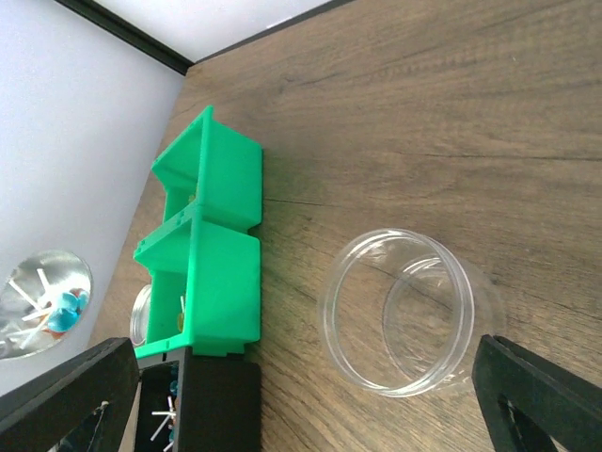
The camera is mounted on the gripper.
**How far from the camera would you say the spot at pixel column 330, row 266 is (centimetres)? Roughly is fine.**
Around 30cm.

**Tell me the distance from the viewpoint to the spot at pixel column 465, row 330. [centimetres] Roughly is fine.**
Around 16cm.

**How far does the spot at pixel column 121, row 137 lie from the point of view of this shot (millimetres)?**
Around 745mm.

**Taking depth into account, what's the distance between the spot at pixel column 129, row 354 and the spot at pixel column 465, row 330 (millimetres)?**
Around 136mm.

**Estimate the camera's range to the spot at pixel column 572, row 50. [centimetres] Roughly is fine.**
Around 21cm.

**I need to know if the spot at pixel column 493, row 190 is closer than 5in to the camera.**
No.

